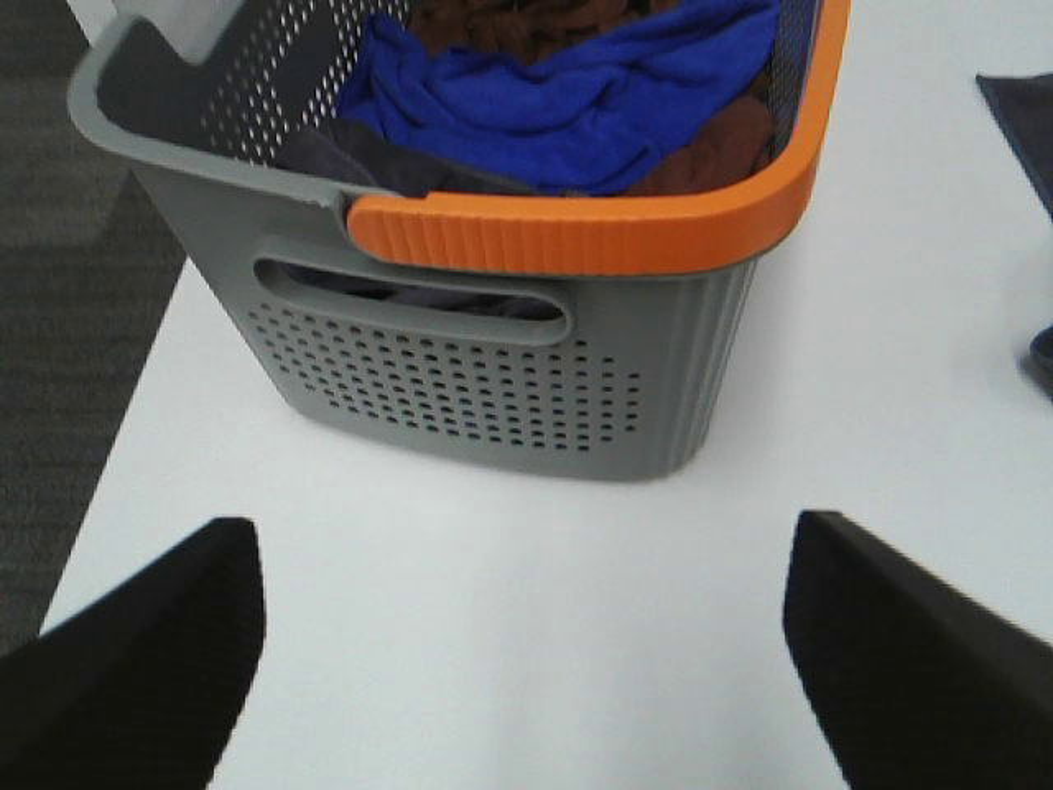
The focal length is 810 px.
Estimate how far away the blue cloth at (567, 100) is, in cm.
47.3
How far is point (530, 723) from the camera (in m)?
0.34
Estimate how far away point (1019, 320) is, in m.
0.44
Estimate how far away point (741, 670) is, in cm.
34.7
